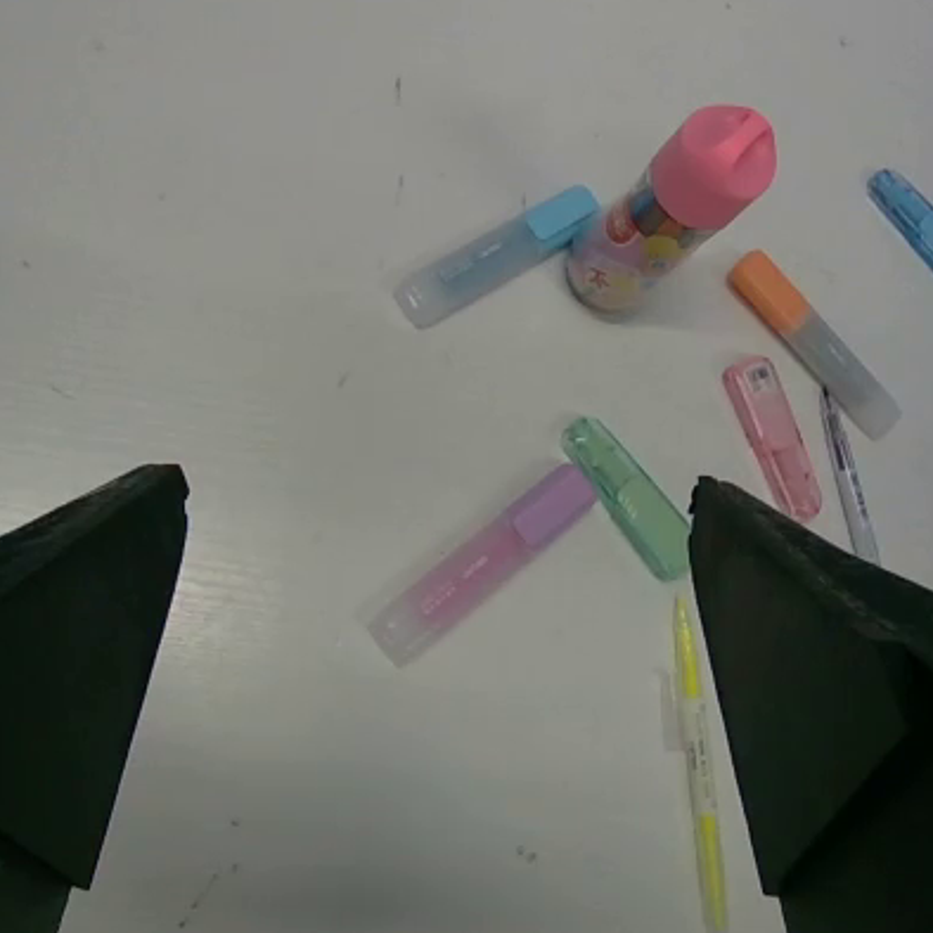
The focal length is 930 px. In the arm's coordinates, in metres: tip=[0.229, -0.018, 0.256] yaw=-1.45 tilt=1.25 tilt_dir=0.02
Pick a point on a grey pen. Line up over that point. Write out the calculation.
Grey pen: pixel (860, 533)
Going straight down, the gripper lands at: (265, 633)
Error right in the picture ≈ 0.290 m
Error up in the picture ≈ 0.059 m
Picture right, in the arm's axes = (cos(yaw), sin(yaw)) = (cos(-1.45), sin(-1.45)) = (0.121, -0.993)
Picture up, in the arm's axes = (-sin(yaw), cos(yaw)) = (0.993, 0.121)
Move = error right · picture right + error up · picture up = 0.290 · (0.121, -0.993) + 0.059 · (0.993, 0.121) = (0.094, -0.281) m
Target = tip + move = (0.229, -0.018) + (0.094, -0.281) = (0.323, -0.299) m
Length of the move = √(0.094² + (-0.281)²) = 0.296 m
Lined up to begin with (within 0.02 m)? 0.296 ≥ 0.02, so no
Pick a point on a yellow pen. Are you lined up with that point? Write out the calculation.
Yellow pen: pixel (687, 671)
Going straight down, the gripper lands at: (265, 633)
Error right in the picture ≈ 0.190 m
Error up in the picture ≈ -0.009 m
Picture right, in the arm's axes = (cos(yaw), sin(yaw)) = (cos(-1.45), sin(-1.45)) = (0.121, -0.993)
Picture up, in the arm's axes = (-sin(yaw), cos(yaw)) = (0.993, 0.121)
Move = error right · picture right + error up · picture up = 0.190 · (0.121, -0.993) + (-0.009) · (0.993, 0.121) = (0.014, -0.190) m
Target = tip + move = (0.229, -0.018) + (0.014, -0.190) = (0.243, -0.208) m
Length of the move = √(0.014² + (-0.190)²) = 0.191 m
Lined up (within 0.02 m)? 0.191 ≥ 0.02, so no
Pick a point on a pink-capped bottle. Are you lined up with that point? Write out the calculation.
Pink-capped bottle: pixel (718, 162)
Going straight down, the gripper lands at: (265, 633)
Error right in the picture ≈ 0.140 m
Error up in the picture ≈ 0.165 m
Picture right, in the arm's axes = (cos(yaw), sin(yaw)) = (cos(-1.45), sin(-1.45)) = (0.121, -0.993)
Picture up, in the arm's axes = (-sin(yaw), cos(yaw)) = (0.993, 0.121)
Move = error right · picture right + error up · picture up = 0.140 · (0.121, -0.993) + 0.165 · (0.993, 0.121) = (0.181, -0.119) m
Target = tip + move = (0.229, -0.018) + (0.181, -0.119) = (0.410, -0.137) m
Length of the move = √(0.181² + (-0.119)²) = 0.217 m
Lined up (within 0.02 m)? 0.217 ≥ 0.02, so no
